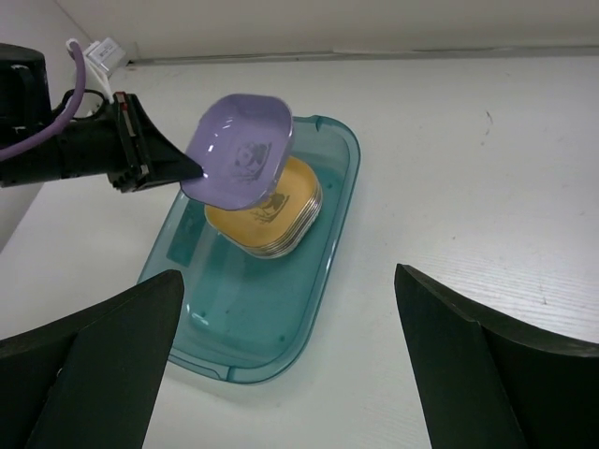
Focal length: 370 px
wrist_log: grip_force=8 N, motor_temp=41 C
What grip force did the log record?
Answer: 8 N
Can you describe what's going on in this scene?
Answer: A black robotic gripper with a purple cable is at a purple, rounded-square piece above a teal container. Yellowish pieces are stacked below it on a pale surface, and two dark jaws show at the bottom of the view.
The spot at (455, 257) vs the spot at (109, 42), which is nearer the lens?
Answer: spot at (109, 42)
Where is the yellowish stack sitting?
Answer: The yellowish stack is sitting in the teal tray.
Is the bin at (235, 338) or the spot at (442, 398) the nearer one?
Answer: spot at (442, 398)
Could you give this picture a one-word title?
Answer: Sorting
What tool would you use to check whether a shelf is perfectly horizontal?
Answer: A spirit level
